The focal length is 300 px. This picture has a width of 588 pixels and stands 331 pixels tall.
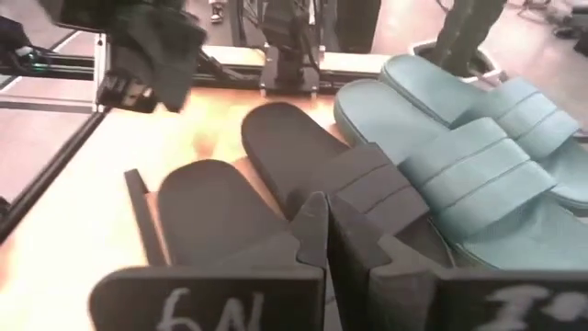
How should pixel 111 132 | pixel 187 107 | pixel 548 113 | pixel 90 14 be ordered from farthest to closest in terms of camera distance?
pixel 187 107 → pixel 111 132 → pixel 548 113 → pixel 90 14

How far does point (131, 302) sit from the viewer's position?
34 millimetres

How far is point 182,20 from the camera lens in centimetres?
24.4

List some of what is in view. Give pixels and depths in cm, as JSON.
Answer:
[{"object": "black slides", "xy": [312, 156], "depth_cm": 26.4}]

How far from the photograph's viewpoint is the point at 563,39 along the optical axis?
284.6 cm

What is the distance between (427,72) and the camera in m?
0.361

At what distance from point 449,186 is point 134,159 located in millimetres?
475

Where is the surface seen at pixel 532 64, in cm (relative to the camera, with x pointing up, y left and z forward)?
(85.0, -205.1, 252.9)

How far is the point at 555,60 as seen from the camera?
2.575 metres

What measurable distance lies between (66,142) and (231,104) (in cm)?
29.9

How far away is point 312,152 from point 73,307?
0.326 meters

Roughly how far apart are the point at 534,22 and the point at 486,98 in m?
3.944

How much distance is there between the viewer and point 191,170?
241 millimetres

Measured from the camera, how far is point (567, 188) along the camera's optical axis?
250 millimetres

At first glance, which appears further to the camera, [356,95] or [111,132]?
[111,132]

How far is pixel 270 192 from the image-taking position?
249 mm

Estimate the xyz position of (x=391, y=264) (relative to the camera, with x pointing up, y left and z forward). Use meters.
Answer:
(-0.020, -0.020, 0.061)

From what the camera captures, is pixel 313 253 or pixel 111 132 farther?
pixel 111 132
